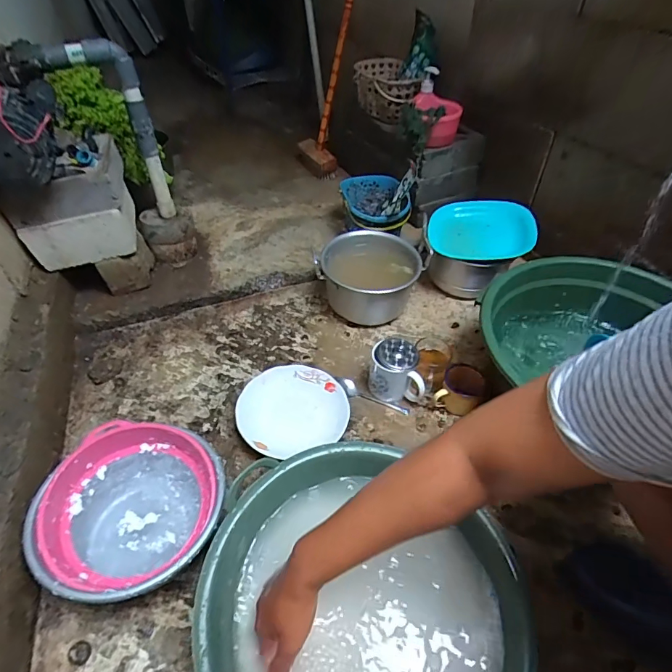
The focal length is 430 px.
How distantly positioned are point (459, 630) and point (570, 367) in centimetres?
35.4

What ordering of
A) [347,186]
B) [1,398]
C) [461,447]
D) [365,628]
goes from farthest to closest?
1. [347,186]
2. [1,398]
3. [365,628]
4. [461,447]

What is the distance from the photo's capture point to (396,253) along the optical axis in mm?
972

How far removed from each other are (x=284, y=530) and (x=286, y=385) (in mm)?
290

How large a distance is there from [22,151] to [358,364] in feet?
2.23

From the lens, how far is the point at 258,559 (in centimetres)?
54.9

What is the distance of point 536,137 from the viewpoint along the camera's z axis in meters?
1.05

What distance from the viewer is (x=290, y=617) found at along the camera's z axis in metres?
0.45

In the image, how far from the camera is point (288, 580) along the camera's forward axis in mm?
459

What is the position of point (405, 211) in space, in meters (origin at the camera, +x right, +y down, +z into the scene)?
(0.164, -0.294, 1.009)

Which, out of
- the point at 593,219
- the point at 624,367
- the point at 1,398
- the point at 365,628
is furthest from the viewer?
the point at 593,219

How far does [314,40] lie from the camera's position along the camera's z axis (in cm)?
172.9

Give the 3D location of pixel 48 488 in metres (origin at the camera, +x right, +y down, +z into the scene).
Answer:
(-0.376, 0.199, 0.558)

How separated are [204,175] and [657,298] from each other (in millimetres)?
1252

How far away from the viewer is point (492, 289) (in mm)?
794

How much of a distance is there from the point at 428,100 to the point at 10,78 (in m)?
0.86

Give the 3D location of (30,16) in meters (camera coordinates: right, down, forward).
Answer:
(-0.855, -0.893, 1.193)

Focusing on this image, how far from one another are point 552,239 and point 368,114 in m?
0.62

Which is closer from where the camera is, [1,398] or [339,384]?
[1,398]

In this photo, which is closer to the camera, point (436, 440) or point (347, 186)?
point (436, 440)

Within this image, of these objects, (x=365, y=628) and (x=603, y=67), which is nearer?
(x=365, y=628)

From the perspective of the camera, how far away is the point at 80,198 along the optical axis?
79.3cm

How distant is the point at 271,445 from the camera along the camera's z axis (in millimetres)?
712
